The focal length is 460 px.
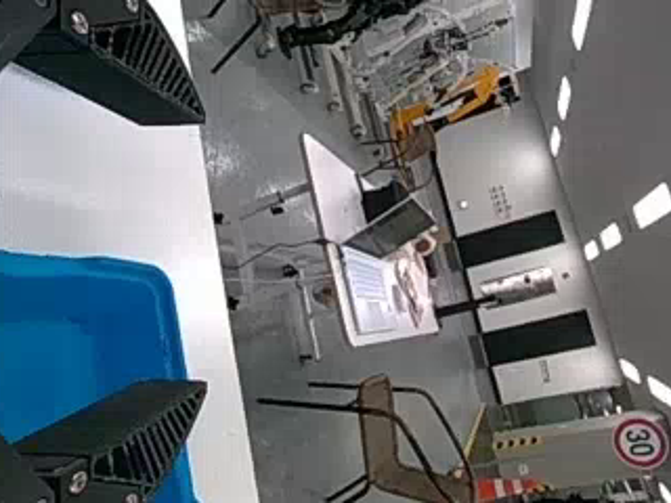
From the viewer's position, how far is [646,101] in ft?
13.405

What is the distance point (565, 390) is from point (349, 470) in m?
8.200

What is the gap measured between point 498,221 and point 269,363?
775.5 cm

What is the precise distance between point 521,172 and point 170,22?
8.938 meters

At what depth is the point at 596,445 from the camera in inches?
271.57

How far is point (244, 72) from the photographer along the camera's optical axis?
2699 mm

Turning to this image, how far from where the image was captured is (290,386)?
2212 mm

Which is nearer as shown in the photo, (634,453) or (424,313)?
(424,313)

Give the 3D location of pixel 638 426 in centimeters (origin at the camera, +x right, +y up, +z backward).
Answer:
(280.4, -162.6, -397.9)

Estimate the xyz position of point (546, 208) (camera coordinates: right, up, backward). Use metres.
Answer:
(4.122, 0.843, -8.580)

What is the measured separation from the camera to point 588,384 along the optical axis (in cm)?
885.4

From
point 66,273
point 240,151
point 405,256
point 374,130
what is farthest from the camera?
point 374,130

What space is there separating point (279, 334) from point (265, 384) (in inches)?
11.96

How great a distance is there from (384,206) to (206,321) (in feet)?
3.520

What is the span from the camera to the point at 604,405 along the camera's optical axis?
876.7 centimetres

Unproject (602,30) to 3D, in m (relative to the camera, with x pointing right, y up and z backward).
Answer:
(2.920, 2.425, -4.706)

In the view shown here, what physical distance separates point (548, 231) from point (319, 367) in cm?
754.3

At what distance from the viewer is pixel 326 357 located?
8.768ft

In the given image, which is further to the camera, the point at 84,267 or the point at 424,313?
the point at 424,313

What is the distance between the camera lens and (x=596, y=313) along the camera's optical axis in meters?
8.669

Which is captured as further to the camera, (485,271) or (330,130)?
(485,271)

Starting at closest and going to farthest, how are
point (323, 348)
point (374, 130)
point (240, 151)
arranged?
point (240, 151) < point (323, 348) < point (374, 130)

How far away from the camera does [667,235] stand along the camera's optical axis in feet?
14.786
